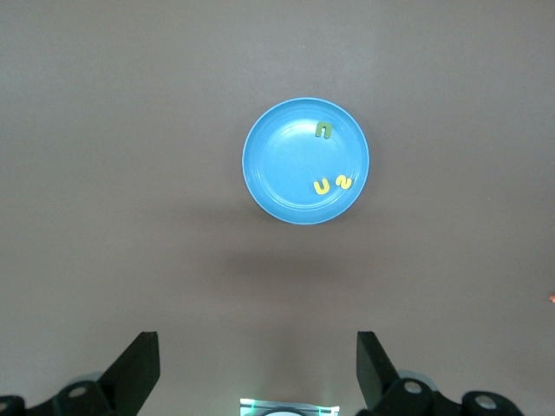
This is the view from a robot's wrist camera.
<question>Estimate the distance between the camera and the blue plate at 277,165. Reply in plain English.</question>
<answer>It's about 541 millimeters away.</answer>
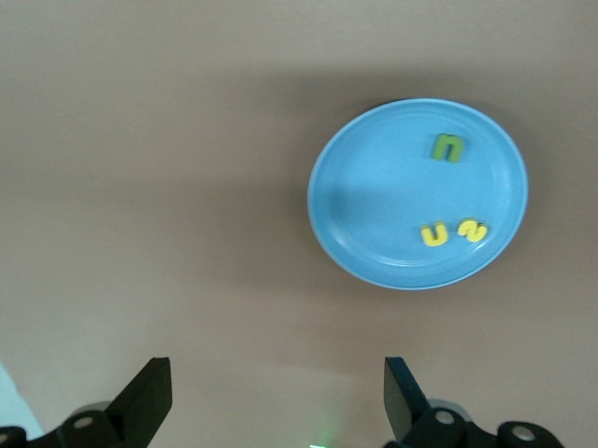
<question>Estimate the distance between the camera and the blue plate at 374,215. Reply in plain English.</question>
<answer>It's about 365 millimeters away.</answer>
